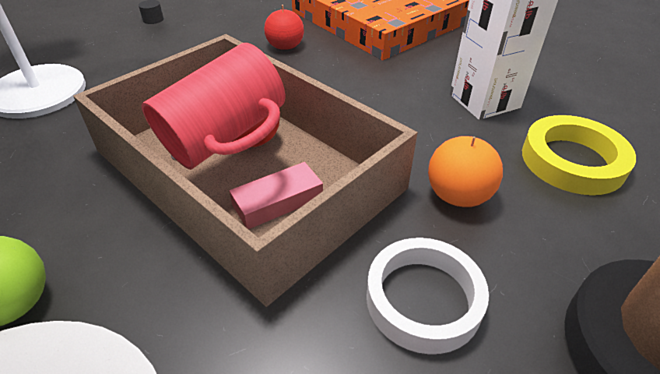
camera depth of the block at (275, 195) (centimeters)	45.2
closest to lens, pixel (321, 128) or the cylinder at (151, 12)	pixel (321, 128)
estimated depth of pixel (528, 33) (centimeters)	52.2
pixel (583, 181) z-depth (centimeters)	47.8
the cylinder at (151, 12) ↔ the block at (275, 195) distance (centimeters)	50.0
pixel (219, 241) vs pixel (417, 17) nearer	pixel (219, 241)
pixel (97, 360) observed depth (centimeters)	34.2
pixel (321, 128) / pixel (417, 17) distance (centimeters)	29.3
